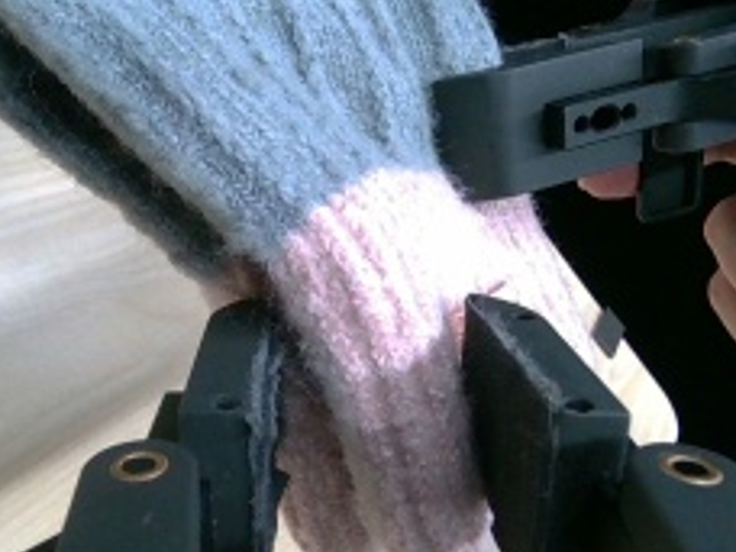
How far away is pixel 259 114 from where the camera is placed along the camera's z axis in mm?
93

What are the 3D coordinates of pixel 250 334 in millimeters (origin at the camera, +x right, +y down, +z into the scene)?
(-15, 7, 88)

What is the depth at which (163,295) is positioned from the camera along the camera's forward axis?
0.262 m

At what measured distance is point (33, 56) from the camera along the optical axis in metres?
0.085

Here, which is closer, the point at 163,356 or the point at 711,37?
the point at 711,37

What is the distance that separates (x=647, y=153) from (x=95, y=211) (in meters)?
0.198

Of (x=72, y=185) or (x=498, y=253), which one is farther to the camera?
(x=72, y=185)

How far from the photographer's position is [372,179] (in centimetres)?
10.0

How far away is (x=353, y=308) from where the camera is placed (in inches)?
3.58

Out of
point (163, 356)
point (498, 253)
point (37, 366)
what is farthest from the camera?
point (163, 356)

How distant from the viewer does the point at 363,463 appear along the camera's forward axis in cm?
9.2

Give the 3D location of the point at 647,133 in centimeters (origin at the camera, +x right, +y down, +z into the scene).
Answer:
(5.3, -2.7, 14.0)

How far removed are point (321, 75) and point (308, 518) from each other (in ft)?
0.212

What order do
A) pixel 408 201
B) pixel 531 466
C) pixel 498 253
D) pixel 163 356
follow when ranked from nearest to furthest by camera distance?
pixel 531 466, pixel 408 201, pixel 498 253, pixel 163 356

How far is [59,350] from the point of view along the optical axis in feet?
0.729

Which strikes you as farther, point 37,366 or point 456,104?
point 37,366

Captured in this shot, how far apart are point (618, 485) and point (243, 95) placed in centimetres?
6.5

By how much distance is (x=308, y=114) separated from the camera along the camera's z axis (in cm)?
10.0

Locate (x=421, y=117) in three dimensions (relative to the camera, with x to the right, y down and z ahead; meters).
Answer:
(0.008, -0.025, 0.116)

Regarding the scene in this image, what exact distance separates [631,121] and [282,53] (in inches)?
2.71

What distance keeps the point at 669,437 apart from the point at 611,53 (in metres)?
0.400

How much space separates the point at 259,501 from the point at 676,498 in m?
0.042

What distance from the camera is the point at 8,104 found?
0.086 metres
